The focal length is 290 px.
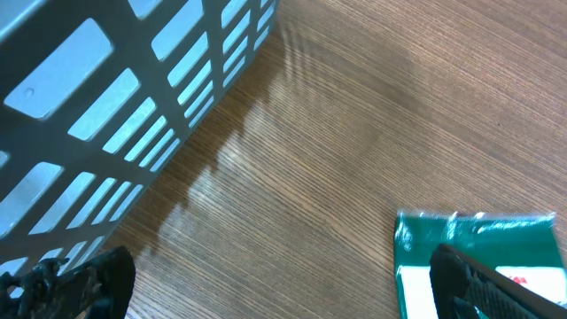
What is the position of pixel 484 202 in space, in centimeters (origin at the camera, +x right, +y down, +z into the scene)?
(17.3, 3.7, 24.7)

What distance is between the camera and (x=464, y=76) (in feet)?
0.901

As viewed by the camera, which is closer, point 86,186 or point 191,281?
point 86,186

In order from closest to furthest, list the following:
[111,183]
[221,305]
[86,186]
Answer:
[86,186], [111,183], [221,305]

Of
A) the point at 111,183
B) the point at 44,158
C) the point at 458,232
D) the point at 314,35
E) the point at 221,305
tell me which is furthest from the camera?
the point at 314,35

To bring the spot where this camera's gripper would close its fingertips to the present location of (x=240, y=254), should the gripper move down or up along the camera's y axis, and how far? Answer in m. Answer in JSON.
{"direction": "down", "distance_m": 0.038}

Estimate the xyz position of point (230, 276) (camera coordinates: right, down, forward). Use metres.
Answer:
(-0.040, 0.087, 0.215)

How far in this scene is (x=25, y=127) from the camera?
68 mm

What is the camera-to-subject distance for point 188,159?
23.1cm

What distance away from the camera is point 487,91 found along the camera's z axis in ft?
0.896

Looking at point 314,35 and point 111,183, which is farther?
point 314,35

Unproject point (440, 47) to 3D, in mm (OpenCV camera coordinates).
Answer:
(153, -111, 280)

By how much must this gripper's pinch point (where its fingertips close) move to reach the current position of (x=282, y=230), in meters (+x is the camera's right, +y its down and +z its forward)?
(-0.001, 0.022, 0.130)

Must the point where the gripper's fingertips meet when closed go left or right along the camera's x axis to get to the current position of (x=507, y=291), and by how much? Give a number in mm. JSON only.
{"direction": "right", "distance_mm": 53}

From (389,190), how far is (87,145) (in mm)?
215

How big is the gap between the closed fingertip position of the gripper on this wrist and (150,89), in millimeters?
78

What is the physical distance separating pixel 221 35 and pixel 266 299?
0.181 metres

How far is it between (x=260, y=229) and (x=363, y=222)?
8.3 centimetres

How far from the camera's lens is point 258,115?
0.806 ft

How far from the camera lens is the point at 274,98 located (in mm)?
251

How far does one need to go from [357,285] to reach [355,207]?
0.196ft

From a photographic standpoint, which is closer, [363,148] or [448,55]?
[363,148]

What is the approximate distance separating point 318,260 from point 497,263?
15.0 cm

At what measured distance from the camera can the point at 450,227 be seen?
0.239m

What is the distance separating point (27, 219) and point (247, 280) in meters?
0.153

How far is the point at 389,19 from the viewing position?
0.924 ft

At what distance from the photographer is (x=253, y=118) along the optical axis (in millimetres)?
245
